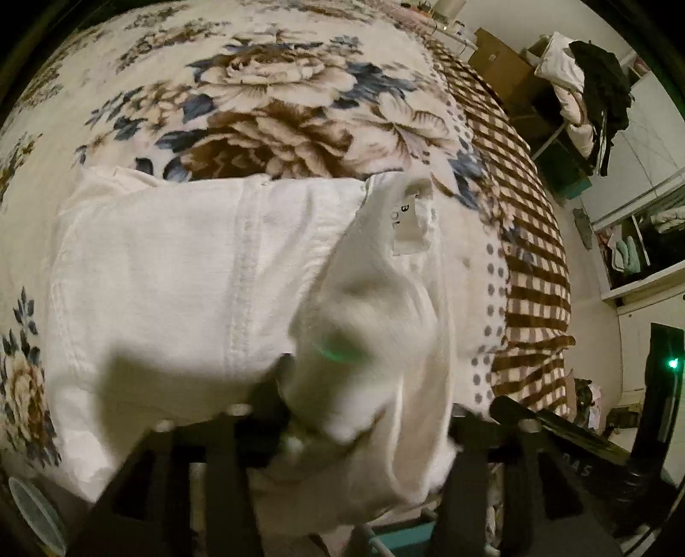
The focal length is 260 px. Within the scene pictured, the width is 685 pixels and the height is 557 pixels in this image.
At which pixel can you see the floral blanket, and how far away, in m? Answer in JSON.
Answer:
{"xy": [274, 99], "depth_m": 0.204}

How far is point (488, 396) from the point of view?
0.207 m

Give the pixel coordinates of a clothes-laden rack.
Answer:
(591, 86)

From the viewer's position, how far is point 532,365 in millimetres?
232

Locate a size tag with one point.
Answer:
(407, 227)

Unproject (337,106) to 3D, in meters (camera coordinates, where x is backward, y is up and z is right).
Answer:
(-0.221, 0.190, -0.007)

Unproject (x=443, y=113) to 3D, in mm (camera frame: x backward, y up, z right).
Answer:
(-269, 234, 130)

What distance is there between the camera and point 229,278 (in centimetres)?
15.6

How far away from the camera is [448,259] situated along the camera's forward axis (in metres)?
0.207

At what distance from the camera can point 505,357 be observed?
22.0cm

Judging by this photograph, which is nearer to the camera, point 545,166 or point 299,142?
point 299,142

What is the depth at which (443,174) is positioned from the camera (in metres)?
0.234

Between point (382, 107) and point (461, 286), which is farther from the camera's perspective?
point (382, 107)

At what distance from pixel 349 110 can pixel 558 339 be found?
37.2 cm

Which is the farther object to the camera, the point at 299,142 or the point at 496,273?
the point at 496,273

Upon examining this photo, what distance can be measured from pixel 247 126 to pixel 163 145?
0.265 ft

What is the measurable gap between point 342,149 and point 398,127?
0.273 feet

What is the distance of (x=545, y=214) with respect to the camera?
0.937ft

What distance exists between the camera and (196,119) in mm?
179

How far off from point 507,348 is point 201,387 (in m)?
0.266
